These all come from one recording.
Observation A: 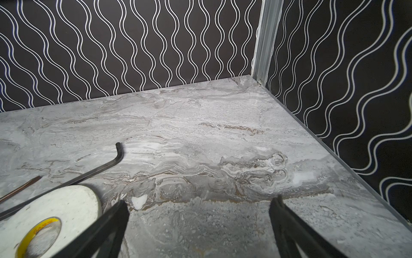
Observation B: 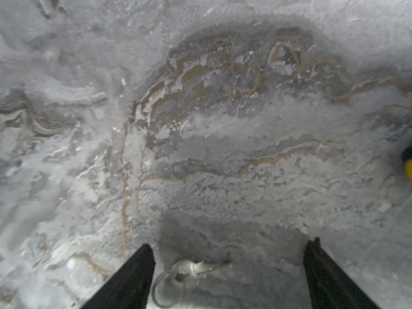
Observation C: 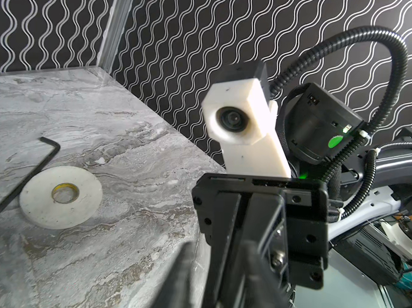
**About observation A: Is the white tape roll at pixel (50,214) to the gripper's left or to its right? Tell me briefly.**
The answer is left.

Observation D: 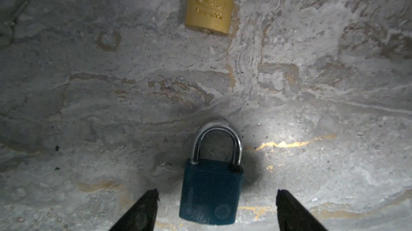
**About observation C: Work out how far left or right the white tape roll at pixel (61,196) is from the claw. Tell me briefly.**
Around 28.2 cm left.

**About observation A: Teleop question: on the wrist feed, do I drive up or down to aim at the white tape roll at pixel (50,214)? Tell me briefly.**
Go down to aim at the white tape roll at pixel (50,214).

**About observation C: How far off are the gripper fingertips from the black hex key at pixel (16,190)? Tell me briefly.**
My estimate: 41.3 cm.

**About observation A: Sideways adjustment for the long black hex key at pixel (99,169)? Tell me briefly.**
Estimate: 15.4 cm left.

